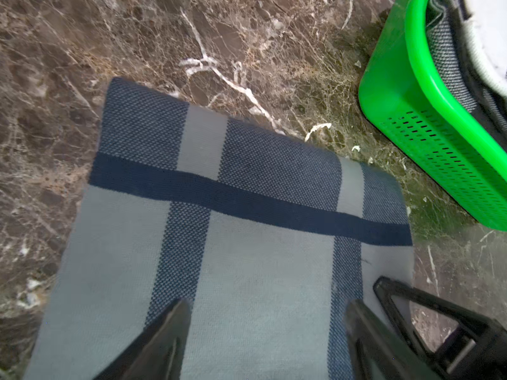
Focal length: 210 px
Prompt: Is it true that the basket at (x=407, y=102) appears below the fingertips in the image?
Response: No.

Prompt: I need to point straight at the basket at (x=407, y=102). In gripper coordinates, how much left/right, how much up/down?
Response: Shift 0.131 meters to the right and 0.066 meters up.

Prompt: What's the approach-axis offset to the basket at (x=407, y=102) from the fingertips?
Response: About 0.149 meters along the axis.

